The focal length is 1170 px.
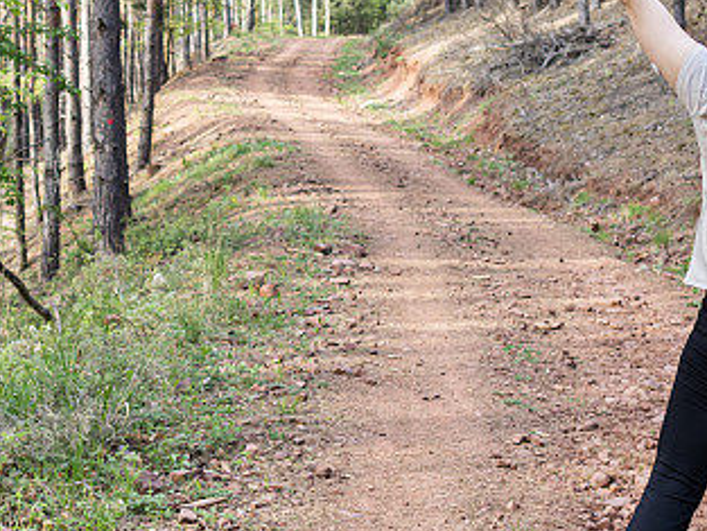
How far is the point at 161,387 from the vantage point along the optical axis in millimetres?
7413

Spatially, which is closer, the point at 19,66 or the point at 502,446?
the point at 502,446

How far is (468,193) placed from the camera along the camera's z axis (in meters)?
18.2

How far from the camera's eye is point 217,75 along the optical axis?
135ft

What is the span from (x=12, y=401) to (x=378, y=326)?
146 inches

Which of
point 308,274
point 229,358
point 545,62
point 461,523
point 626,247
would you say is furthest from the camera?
point 545,62

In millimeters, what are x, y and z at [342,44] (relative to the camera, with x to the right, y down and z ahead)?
(-599, -11178, 58931)

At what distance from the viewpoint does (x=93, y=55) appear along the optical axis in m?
15.7

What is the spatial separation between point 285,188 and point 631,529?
13821mm

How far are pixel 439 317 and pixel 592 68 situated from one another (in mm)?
15479

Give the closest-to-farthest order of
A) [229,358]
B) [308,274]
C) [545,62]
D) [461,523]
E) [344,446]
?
1. [461,523]
2. [344,446]
3. [229,358]
4. [308,274]
5. [545,62]

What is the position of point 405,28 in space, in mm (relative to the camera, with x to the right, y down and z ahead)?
(2270, -10509, 51824)

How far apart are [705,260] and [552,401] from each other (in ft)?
13.9

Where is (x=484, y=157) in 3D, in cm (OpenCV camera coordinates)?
(246, -205, 2222)

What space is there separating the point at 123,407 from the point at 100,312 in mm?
4024

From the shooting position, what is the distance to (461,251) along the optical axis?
13.2 metres

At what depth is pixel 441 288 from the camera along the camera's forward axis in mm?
11406

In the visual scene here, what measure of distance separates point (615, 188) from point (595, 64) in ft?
29.2

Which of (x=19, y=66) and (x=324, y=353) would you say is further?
(x=19, y=66)

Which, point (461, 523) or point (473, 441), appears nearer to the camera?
point (461, 523)

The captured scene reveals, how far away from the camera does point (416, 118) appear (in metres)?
30.1

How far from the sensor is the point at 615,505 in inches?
242

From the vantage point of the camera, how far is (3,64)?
1399cm
